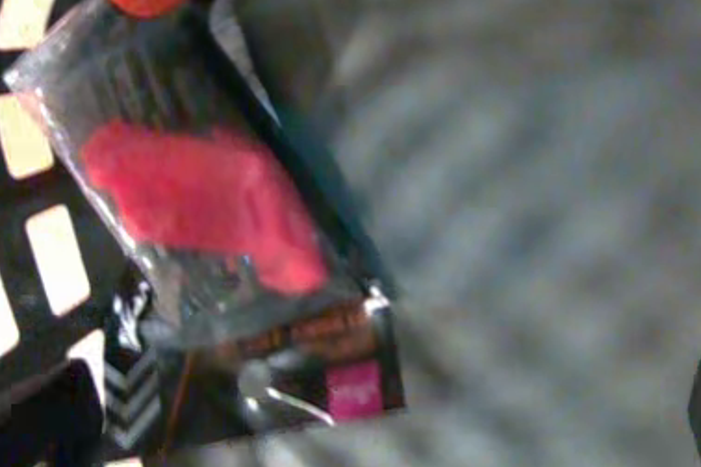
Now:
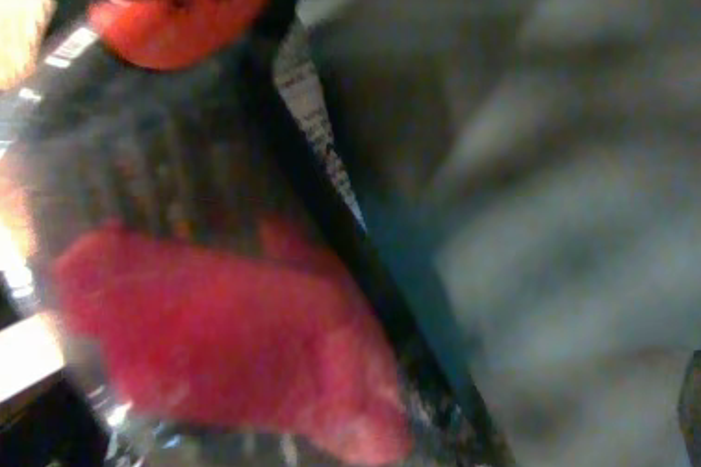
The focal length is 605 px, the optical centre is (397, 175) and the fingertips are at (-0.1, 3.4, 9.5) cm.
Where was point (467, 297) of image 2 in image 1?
[354, 171]
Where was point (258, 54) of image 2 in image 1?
[199, 10]
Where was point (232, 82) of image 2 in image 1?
[185, 28]
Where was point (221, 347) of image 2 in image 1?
[191, 197]
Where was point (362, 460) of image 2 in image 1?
[290, 276]
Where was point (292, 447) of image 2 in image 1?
[243, 266]
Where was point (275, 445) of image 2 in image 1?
[231, 264]
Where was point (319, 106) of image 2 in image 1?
[242, 45]
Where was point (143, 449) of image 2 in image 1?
[147, 266]
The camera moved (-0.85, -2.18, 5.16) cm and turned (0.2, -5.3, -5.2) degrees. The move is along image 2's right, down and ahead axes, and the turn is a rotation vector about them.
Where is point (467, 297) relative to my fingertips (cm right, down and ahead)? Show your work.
Same point in image 1: (354, 171)
Lens distortion: small
Without the rotation = (354, 171) rotated by (-0.2, 5.3, 5.2) degrees = (410, 172)
Disparity in y = 172 - 297 = -125 px
Pixels from centre = 172 - 175 = -3 px
Depth = (focal length · move down - pixels from centre · move ahead) / disparity = (605 · (-2.18) - (-3) · 5.16) / (-125) = (-1318.9 - (-15.48)) / (-125) = -1303.42 / (-125) = 10.4 cm
Right of the camera = (x - centre x) · depth / focal length = (467 - 397) · 10.4 / 605 = 1.2 cm
Down from the camera = (y - centre y) · depth / focal length = (297 - 175) · 10.4 / 605 = 2.1 cm
From the fingertips = (right, down, depth) - fingertips = (1.2, 2.1, 10.4) - (-0.1, 3.4, 9.5) = (1.3, -1.3, 0.9) cm
Is that point where the fingertips would close? maybe
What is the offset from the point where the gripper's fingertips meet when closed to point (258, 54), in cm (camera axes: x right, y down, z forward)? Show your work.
Same point in image 1: (199, 10)
Lens distortion: small
Without the rotation = (199, 10) rotated by (-0.2, 5.3, 5.2) degrees = (274, 2)
Disparity in y = 2 - 54 = -52 px
Pixels from centre = 2 - 175 = -173 px
Depth = (focal length · move down - pixels from centre · move ahead) / disparity = (605 · (-2.18) - (-173) · 5.16) / (-52) = (-1318.9 - (-892.68)) / (-52) = -426.22 / (-52) = 8.2 cm
Right of the camera = (x - centre x) · depth / focal length = (258 - 397) · 8.2 / 605 = -1.9 cm
Down from the camera = (y - centre y) · depth / focal length = (54 - 175) · 8.2 / 605 = -1.6 cm
From the fingertips = (right, down, depth) - fingertips = (-1.9, -1.6, 8.2) - (-0.1, 3.4, 9.5) = (-1.8, -5.0, -1.3) cm
Is that point where the fingertips would close? no
